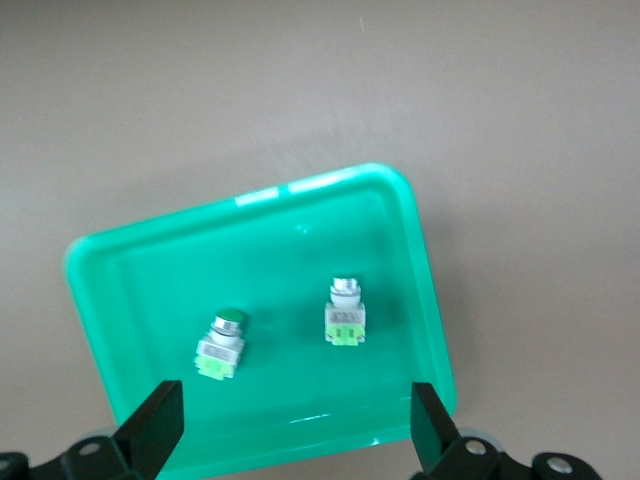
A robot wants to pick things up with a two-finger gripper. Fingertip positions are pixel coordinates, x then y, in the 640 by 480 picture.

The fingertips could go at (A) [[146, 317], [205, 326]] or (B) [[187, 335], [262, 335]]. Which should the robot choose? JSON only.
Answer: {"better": "B", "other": "finger_hits_object"}

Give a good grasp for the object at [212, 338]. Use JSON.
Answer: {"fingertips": [[196, 335], [255, 343]]}

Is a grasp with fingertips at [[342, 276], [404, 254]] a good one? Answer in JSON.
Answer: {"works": false, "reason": "misses"}

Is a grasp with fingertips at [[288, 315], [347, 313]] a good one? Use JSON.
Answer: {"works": false, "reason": "finger_hits_object"}

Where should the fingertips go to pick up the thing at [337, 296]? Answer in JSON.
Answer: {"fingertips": [[314, 305], [374, 307]]}

